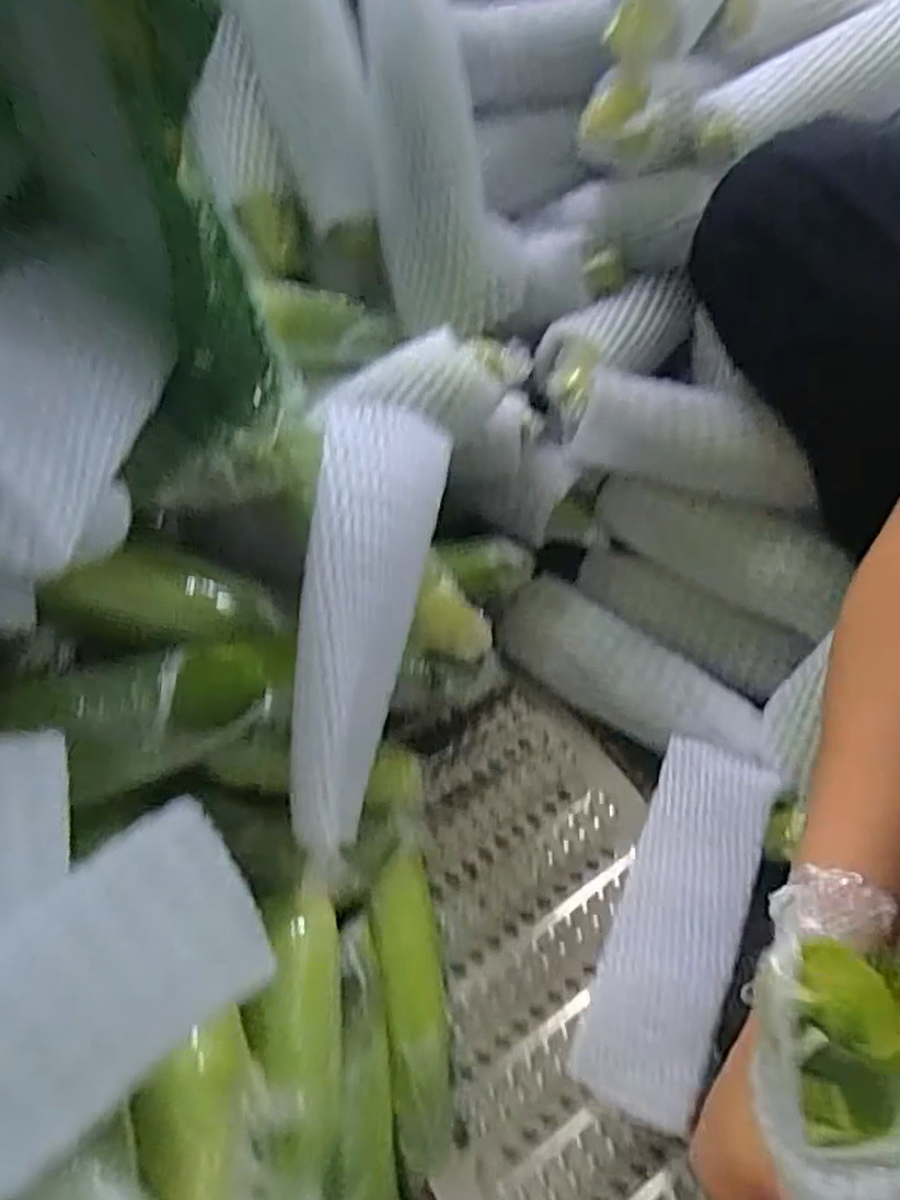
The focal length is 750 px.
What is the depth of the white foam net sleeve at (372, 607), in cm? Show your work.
Edges: (384, 405), (325, 865)
Real size ≈ 22.4 cm
Apparent size = √((384 - 325)² + (865 - 405)²) = 464 px
Distance = focal length × real size / apparent size = 750 × 22.4 / 464 = 36.2 cm
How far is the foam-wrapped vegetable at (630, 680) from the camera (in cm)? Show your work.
Edges: (509, 602), (761, 762)
Real size ≈ 21.5 cm
Apparent size = √((761 - 509)² + (762 - 602)²) = 299 px
Distance = focal length × real size / apparent size = 750 × 21.5 / 299 = 53.9 cm
